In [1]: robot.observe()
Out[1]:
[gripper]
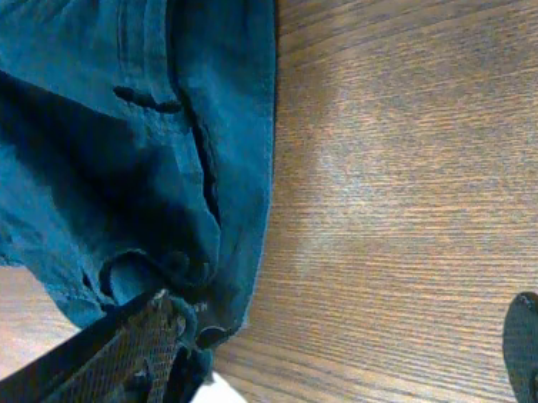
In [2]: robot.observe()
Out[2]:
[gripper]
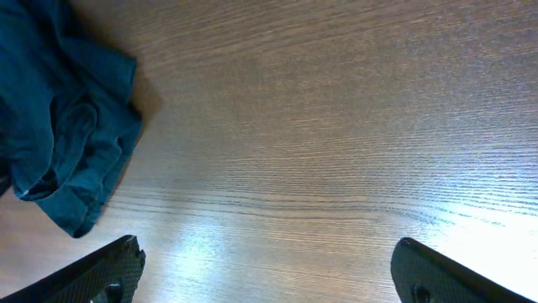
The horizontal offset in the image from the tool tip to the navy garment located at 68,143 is 0.250 m to the left.
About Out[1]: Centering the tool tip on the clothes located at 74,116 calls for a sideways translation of 0.164 m to the left.
